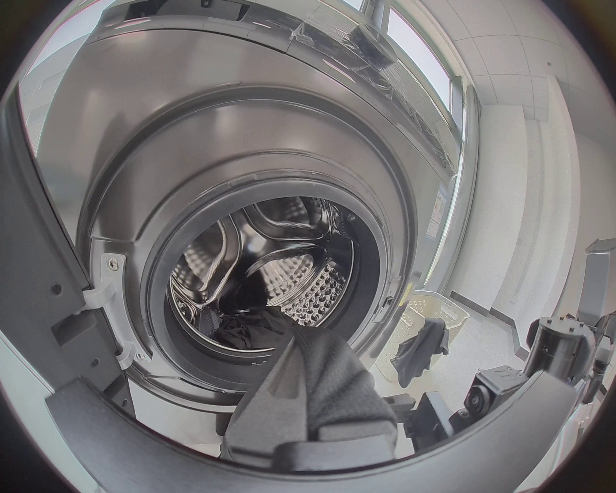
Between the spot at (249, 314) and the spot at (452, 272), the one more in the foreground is the spot at (249, 314).
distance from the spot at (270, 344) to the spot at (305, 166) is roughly 296 mm
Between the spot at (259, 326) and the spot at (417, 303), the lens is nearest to the spot at (259, 326).
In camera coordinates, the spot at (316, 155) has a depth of 141 mm.
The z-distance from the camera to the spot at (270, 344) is 279 mm.
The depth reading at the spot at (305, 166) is 138 mm.
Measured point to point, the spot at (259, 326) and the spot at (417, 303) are 806 mm apart.
